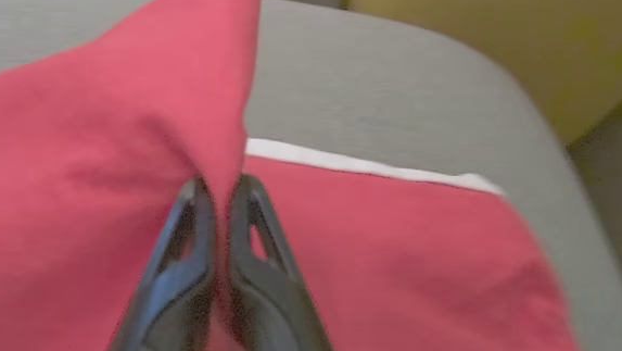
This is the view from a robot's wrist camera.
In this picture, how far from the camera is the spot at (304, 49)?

33.6 centimeters

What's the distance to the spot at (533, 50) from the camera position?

48.5 centimeters

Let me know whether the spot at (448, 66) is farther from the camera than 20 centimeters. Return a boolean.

true

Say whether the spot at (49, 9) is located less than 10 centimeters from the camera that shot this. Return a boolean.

false

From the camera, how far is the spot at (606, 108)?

55.9 centimeters

